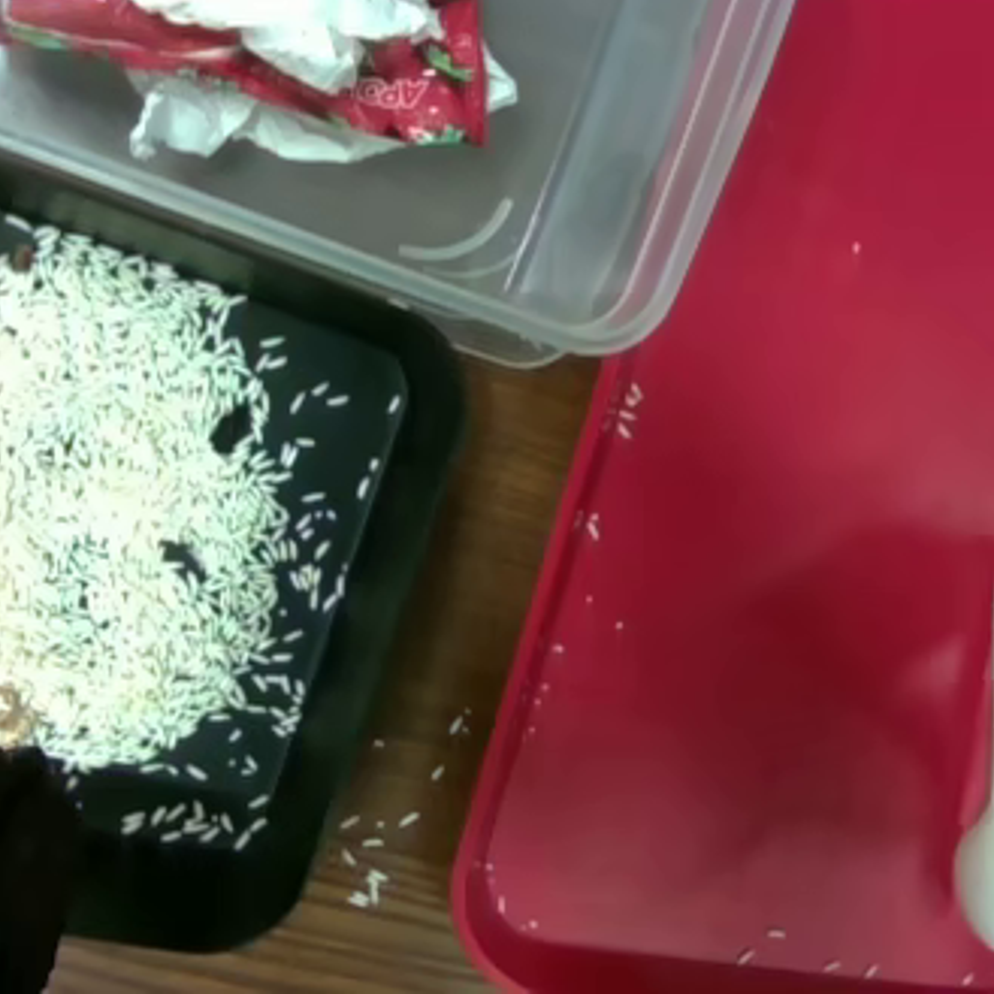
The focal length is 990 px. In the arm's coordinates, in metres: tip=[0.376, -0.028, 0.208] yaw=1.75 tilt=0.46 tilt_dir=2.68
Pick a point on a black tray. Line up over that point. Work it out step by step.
Black tray: at (361, 451)
Spot straight below the gripper: (342, 497)
Offset right in the picture ≈ 0.006 m
Offset up in the picture ≈ 0.014 m
Picture right, in the arm's axes = (cos(yaw), sin(yaw)) = (cos(1.75), sin(1.75)) = (-0.178, 0.984)
Picture up, in the arm's axes = (-sin(yaw), cos(yaw)) = (-0.984, -0.178)
Move = offset right × picture right + offset up × picture up = 0.006 × (-0.178, 0.984) + 0.014 × (-0.984, -0.178) = (-0.015, 0.003) m
Goal = tip + move = (0.376, -0.028) + (-0.015, 0.003) = (0.361, -0.025) m
Distance to move = √((-0.015)² + 0.003²) = 0.015 m
Already lined up (within 0.02 m)? 0.015 < 0.02, so yes
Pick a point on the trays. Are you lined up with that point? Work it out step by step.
Trays: at (620, 784)
Spot straight below the gripper: (342, 497)
Offset right in the picture ≈ 0.095 m
Offset up in the picture ≈ -0.105 m
Picture right, in the arm's axes = (cos(yaw), sin(yaw)) = (cos(1.75), sin(1.75)) = (-0.178, 0.984)
Picture up, in the arm's axes = (-sin(yaw), cos(yaw)) = (-0.984, -0.178)
Move = offset right × picture right + offset up × picture up = 0.095 × (-0.178, 0.984) + (-0.105) × (-0.984, -0.178) = (0.086, 0.112) m
Goal = tip + move = (0.376, -0.028) + (0.086, 0.112) = (0.462, 0.084) m
Distance to move = √(0.086² + 0.112²) = 0.141 m
Lined up (within 0.02 m)? 0.141 ≥ 0.02, so no
